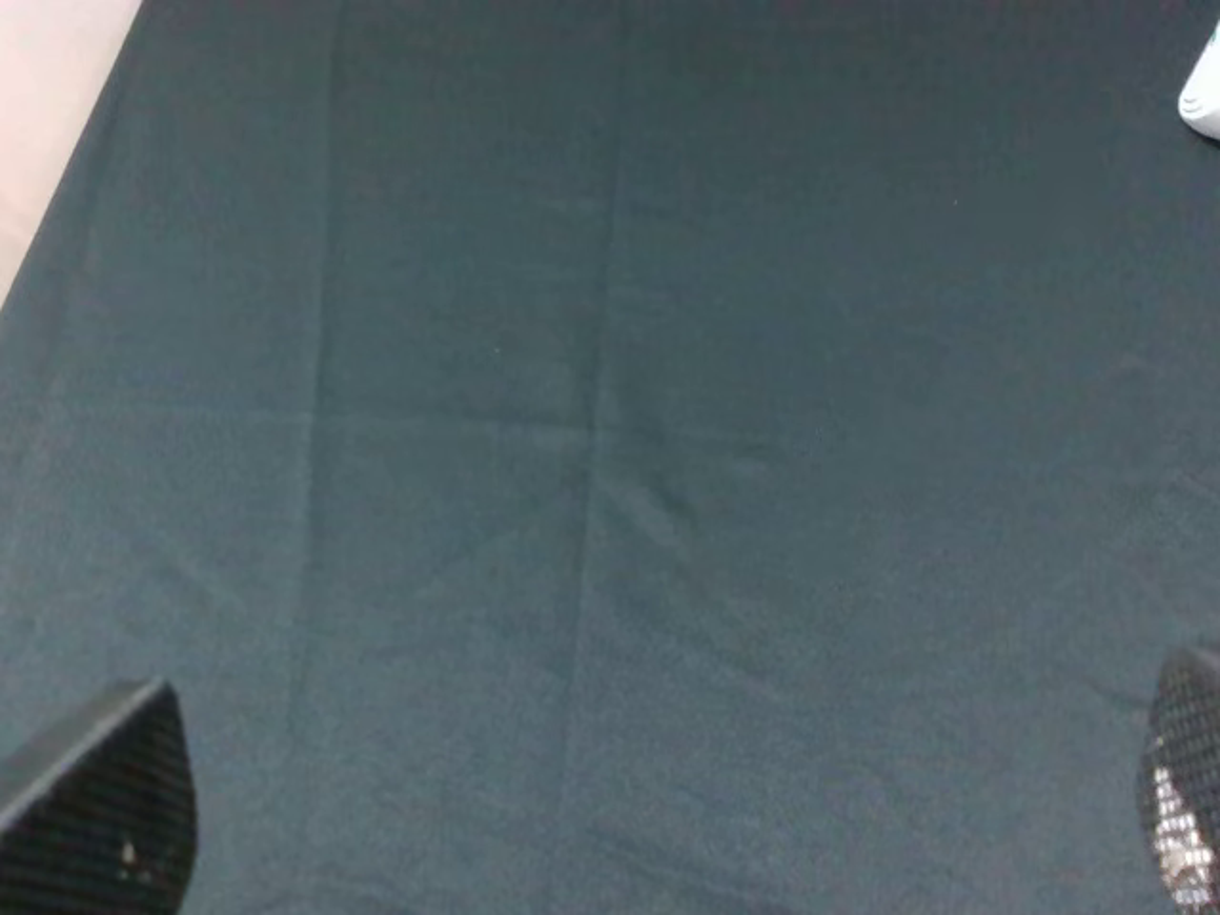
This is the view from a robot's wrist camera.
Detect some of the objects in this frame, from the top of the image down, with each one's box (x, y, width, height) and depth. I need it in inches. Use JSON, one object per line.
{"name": "dark green cloth", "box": [0, 0, 1220, 915], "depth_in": 16.5}
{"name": "white object", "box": [1178, 25, 42, 114], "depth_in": 19.7}

